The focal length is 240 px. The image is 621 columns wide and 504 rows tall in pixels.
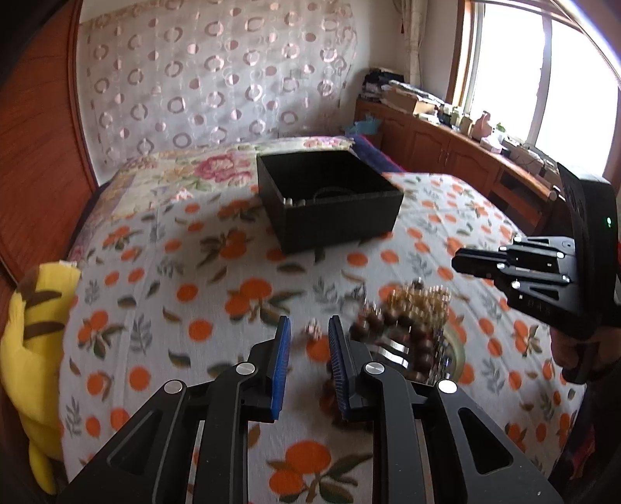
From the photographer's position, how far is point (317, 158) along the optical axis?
0.976 ft

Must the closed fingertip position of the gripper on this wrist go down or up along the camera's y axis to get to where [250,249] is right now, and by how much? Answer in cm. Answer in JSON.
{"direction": "up", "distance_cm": 4.9}

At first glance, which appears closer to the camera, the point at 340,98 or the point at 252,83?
the point at 252,83

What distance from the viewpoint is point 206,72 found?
49.79 inches

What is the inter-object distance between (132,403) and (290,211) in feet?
0.66

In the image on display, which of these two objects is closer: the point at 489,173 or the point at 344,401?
the point at 344,401

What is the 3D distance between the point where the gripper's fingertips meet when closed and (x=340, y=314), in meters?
0.06

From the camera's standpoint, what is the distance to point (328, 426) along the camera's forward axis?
0.13 meters

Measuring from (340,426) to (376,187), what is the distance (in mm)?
243

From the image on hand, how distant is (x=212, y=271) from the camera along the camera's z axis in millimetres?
211

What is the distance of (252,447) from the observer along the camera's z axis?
11.3 cm

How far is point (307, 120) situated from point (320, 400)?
221.1 cm

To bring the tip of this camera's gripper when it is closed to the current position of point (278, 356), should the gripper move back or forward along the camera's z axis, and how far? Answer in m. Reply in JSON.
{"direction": "back", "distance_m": 0.046}

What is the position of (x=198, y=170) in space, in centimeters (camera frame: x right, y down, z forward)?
(-51.8, -43.1, 95.9)

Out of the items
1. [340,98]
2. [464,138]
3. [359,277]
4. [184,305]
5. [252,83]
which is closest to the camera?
[184,305]

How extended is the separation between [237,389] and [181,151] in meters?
1.43

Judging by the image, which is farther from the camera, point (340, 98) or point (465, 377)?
point (340, 98)

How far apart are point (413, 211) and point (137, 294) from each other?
351 mm

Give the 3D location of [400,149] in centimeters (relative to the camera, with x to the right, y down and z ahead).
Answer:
(70.5, -89.3, 162.3)

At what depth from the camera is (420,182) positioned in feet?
1.26

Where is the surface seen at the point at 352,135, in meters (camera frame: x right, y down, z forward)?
(0.277, -0.848, 1.397)

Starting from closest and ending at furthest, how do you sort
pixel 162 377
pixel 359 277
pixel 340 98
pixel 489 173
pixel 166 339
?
pixel 162 377 < pixel 166 339 < pixel 359 277 < pixel 489 173 < pixel 340 98

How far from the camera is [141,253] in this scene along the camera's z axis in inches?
8.64

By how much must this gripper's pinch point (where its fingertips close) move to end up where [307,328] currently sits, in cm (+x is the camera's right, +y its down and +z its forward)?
(-0.2, 1.4, 4.5)

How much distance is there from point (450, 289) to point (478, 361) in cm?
8.2

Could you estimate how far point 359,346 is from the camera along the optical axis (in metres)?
0.09

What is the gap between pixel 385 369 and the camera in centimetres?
7.4
